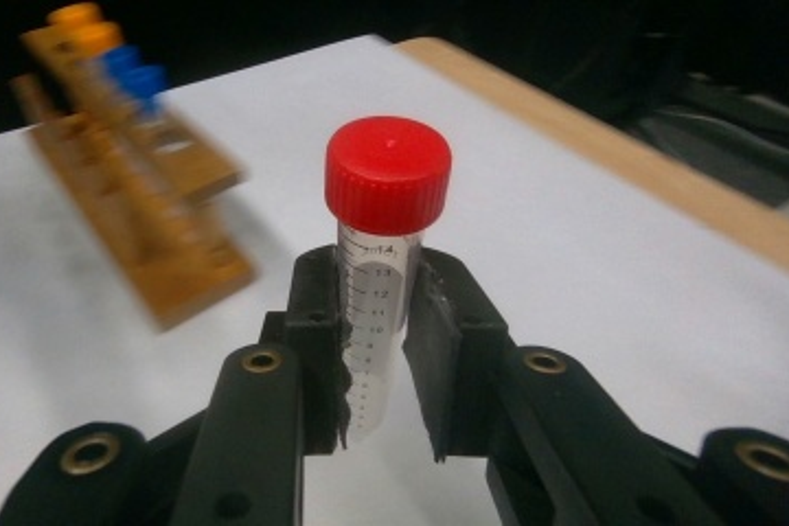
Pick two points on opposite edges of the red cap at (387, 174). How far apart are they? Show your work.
Actual size ≈ 1.8 cm
Edge pixels: (384, 234), (391, 118)
Size in the image = √((391 − 384)² + (234 − 118)²) = 116 px
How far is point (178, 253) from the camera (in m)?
0.30
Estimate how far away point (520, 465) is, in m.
0.07
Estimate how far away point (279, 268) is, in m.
0.31
